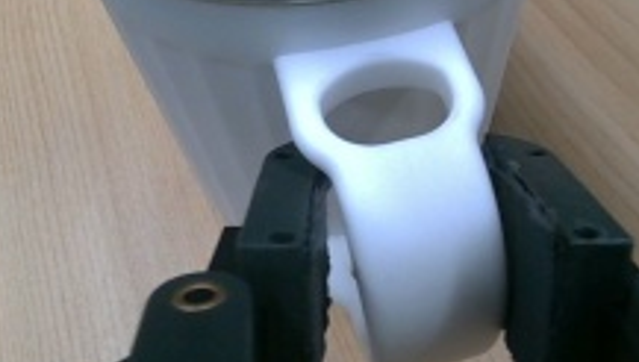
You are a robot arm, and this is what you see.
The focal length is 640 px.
Is the spot at pixel (78, 219) less than 20 inches from the camera?
yes
Is the separation between the spot at pixel (631, 286) and the camera under 1.5 inches?
no
What's the distance from my viewpoint to the spot at pixel (201, 33)? I need it in inches. Round it.
4
If you measured from the camera, would the spot at pixel (139, 16) or the spot at pixel (322, 145) be closer?
spot at pixel (322, 145)
